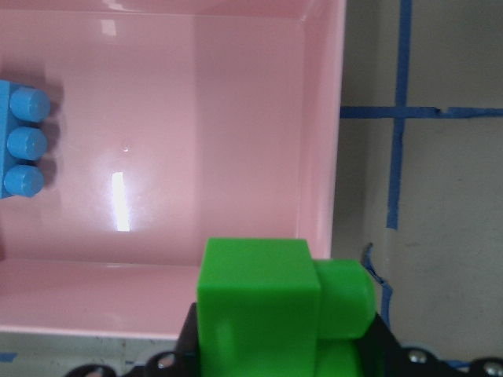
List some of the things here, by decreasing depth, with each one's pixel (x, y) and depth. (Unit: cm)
pink plastic bin: [173, 126]; 31.8 cm
blue toy block: [21, 106]; 29.3 cm

